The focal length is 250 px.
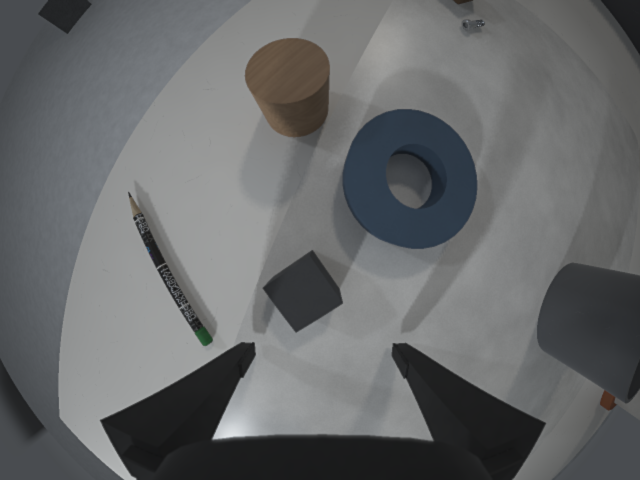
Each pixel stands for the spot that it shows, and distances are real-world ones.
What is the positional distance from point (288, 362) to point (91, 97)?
1.846 meters

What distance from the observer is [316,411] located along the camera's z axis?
0.460ft

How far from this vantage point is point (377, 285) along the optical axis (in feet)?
0.439

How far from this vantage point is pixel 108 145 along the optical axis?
3.031 feet

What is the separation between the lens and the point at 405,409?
0.139m

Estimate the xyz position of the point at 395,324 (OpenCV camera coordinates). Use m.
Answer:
(0.044, 0.049, 0.135)

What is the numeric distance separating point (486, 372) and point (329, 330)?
0.407 feet

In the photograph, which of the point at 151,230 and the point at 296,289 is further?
the point at 151,230

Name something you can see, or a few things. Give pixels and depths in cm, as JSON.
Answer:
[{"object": "bolt", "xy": [469, 24], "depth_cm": 11.2}, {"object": "cylinder", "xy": [290, 85], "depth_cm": 8.9}, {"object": "pencil", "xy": [168, 276], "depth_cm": 13.2}, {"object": "block", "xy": [304, 291], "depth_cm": 10.8}]

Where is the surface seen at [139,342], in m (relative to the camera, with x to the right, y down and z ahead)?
(-0.134, 0.076, 0.142)

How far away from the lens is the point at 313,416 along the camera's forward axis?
0.461ft

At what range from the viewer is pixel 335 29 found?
126 millimetres

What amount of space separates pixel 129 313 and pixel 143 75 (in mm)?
1436

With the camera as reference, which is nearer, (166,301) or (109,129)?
(166,301)

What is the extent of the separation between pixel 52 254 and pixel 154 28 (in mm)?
1556

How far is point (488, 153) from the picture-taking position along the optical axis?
0.418ft

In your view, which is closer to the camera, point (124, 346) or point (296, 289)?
point (296, 289)

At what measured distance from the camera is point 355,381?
13.8 cm
